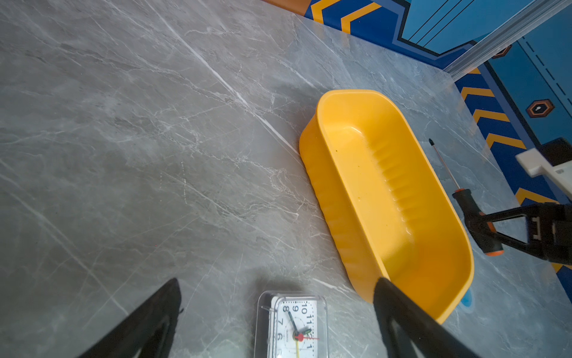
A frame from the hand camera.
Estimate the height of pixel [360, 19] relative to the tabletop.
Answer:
16 millimeters
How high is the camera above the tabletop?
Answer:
204 millimeters
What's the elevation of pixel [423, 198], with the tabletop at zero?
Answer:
41 millimeters
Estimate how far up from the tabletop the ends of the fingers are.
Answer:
106 millimeters
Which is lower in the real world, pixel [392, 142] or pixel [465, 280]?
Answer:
pixel [392, 142]
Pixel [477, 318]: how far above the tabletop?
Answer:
0 millimeters
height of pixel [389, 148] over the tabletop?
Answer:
31 millimeters
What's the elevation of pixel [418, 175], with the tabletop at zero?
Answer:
49 millimeters
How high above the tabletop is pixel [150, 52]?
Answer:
0 millimeters
